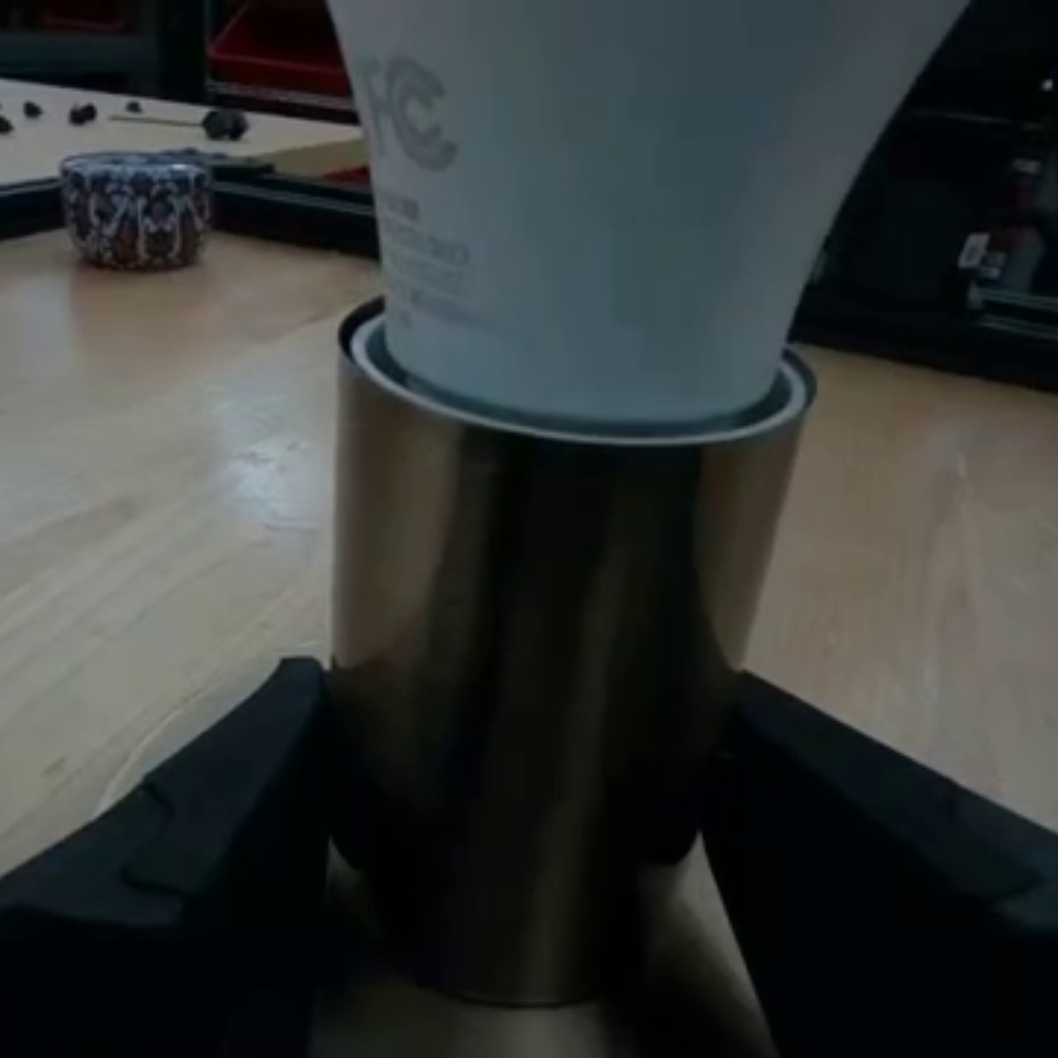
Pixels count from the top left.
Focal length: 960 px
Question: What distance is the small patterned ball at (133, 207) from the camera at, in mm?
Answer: 370 mm

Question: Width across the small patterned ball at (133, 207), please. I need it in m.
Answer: 0.06 m

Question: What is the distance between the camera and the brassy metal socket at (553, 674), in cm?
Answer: 8 cm

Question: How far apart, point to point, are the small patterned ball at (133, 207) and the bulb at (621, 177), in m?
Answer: 0.35 m

